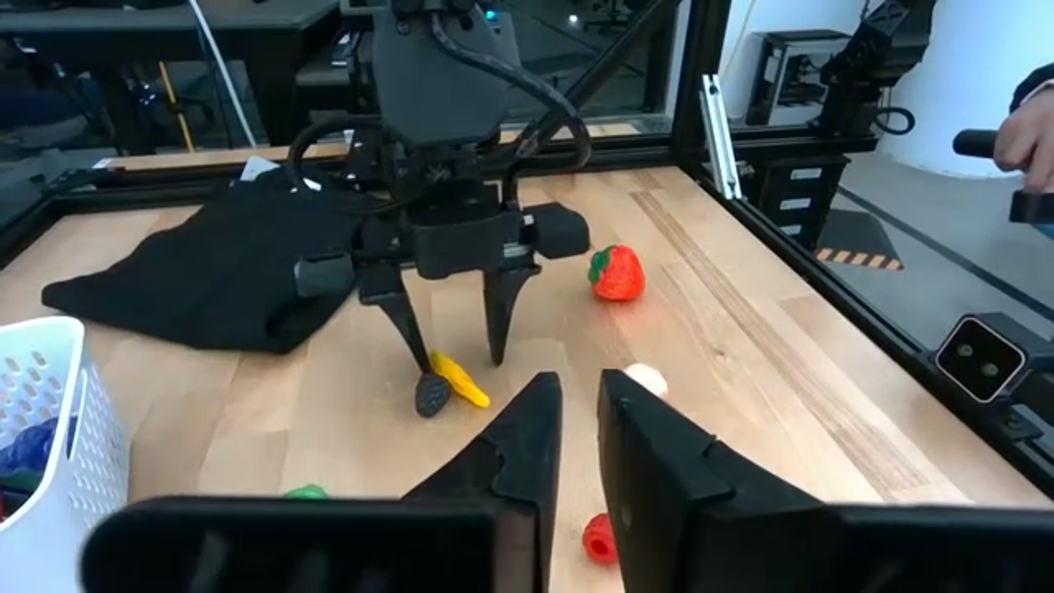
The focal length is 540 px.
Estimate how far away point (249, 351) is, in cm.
39.0
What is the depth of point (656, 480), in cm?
6.9
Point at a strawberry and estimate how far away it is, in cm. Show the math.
Position in the image: (616, 272)
Endpoints: (606, 250), (626, 300)
Span in pixels = sqrt((626 - 606)^2 + (300 - 250)^2) = 54 px
Physical span: about 4.4 cm
Distance = focal length * physical span / span in pixels = 540 * 4.4 / 54 = 44.0 cm
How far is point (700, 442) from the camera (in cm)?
7.4
